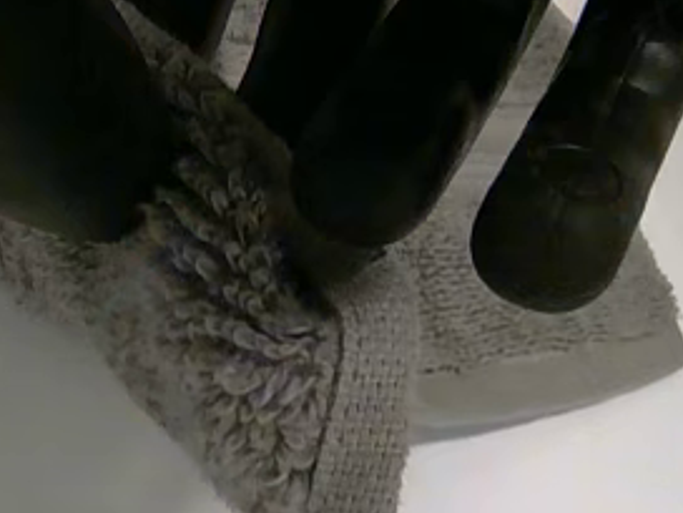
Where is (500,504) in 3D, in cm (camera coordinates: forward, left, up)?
(24.8, -3.9, -6.2)

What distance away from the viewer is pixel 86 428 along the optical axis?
0.167 metres

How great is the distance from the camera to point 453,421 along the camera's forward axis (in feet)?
0.827

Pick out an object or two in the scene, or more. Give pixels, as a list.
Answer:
- towel (322, 398)

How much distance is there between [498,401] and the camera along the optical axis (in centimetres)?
27.2

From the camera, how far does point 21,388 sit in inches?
6.36

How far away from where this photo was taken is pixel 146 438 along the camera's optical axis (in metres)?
0.175

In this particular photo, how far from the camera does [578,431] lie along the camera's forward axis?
0.298m

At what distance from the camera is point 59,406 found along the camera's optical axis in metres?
0.165

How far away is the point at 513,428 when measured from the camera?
271mm

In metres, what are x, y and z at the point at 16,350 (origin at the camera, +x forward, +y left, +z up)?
(0.164, 0.055, -0.016)
